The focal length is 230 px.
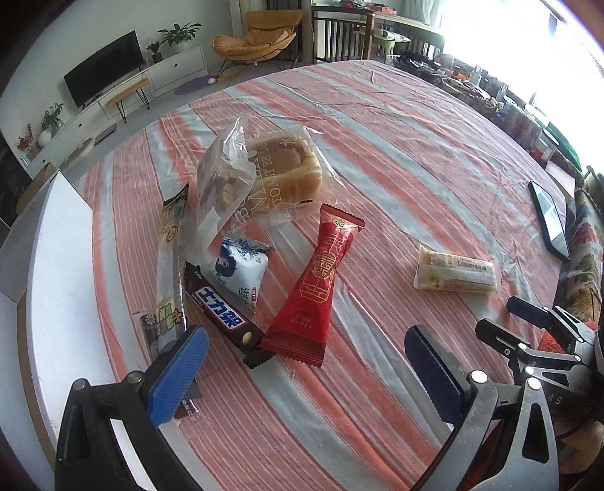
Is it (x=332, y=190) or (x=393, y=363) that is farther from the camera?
(x=332, y=190)

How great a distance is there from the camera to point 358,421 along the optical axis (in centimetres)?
14.0

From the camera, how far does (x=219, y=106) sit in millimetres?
346

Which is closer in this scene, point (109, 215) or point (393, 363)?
point (393, 363)

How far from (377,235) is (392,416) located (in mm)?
160

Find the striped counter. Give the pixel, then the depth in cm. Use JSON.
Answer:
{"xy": [415, 159], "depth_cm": 26.6}

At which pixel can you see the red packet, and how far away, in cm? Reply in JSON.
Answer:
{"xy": [321, 286], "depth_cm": 15.9}

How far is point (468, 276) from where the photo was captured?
0.174 metres

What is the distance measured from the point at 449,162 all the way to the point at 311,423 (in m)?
0.357

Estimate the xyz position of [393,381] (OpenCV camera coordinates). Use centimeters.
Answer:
(6.8, 9.4, 15.3)

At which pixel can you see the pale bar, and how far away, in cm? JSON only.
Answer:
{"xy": [455, 272], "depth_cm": 17.7}

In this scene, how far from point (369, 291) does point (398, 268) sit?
0.037m

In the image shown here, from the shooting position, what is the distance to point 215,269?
0.552ft

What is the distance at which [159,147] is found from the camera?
298 mm

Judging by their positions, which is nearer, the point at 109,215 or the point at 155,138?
the point at 109,215

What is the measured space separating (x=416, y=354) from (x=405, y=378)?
0.085 metres

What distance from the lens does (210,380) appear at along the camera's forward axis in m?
0.154

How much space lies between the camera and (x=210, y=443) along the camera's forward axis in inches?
5.08

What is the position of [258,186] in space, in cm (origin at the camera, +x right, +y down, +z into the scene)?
(-4.0, -6.1, 18.6)

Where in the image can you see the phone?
[549,219]

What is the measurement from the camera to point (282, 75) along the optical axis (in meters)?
0.416
